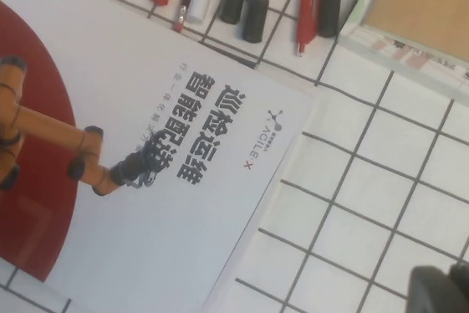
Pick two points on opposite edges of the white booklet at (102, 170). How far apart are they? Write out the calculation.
Physical size ≈ 21.7 cm
Edges: (47, 286), (170, 31)
Size in pixels = √((170 − 47)² + (286 − 31)²) = 283 px
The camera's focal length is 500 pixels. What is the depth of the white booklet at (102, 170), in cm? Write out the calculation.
Depth = focal length × physical size ÷ size in pixels = 500 × 21.7 ÷ 283 = 38.3 cm
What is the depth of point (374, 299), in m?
0.356
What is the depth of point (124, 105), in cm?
39.3
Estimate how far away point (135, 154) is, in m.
0.385
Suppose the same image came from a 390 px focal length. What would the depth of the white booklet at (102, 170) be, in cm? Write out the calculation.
Depth = focal length × physical size ÷ size in pixels = 390 × 21.7 ÷ 283 = 29.9 cm
